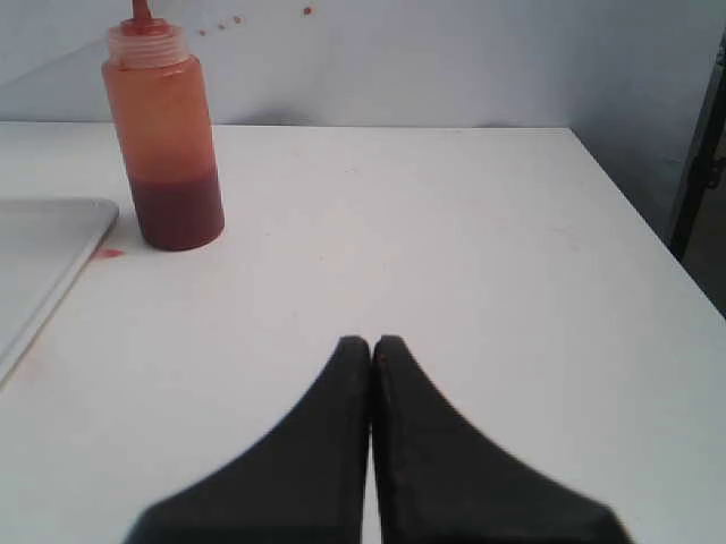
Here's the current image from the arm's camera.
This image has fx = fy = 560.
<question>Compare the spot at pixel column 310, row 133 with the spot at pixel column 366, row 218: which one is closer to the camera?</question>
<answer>spot at pixel column 366, row 218</answer>
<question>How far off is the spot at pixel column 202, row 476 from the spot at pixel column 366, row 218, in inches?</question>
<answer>11.0</answer>
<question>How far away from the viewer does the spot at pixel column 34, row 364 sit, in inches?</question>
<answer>13.8</answer>
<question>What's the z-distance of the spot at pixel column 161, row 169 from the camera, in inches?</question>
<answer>15.8</answer>
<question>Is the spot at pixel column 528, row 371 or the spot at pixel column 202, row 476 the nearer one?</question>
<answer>spot at pixel column 202, row 476</answer>
